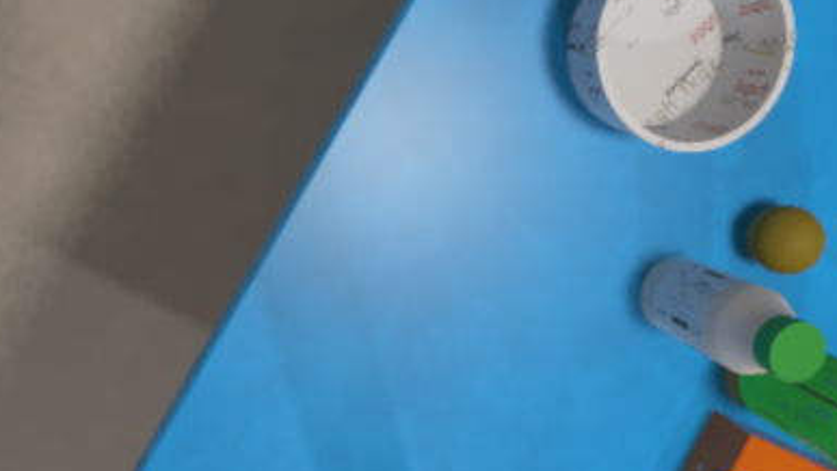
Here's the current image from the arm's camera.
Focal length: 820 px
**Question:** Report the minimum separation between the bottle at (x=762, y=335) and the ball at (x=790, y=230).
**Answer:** 22 mm

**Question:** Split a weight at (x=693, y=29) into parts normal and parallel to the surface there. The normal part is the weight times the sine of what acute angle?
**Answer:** 90°

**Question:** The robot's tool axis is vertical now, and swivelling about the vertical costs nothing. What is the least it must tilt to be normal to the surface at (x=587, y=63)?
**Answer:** 83°

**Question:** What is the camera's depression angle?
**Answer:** 72°

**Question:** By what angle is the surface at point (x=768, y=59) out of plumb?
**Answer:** 7°

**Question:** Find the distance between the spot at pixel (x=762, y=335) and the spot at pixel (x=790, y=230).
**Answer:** 95 mm

